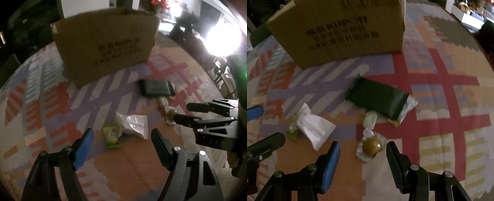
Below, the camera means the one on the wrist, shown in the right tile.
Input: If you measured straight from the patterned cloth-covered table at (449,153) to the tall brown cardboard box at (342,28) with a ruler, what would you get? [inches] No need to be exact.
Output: 10 in.
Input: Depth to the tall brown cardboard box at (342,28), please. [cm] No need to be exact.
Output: 17 cm.
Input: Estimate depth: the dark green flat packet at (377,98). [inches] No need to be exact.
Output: 7 in.
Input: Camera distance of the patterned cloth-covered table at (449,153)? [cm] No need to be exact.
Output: 14 cm.
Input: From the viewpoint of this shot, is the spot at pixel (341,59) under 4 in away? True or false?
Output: False.
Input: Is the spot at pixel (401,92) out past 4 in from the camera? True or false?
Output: True.
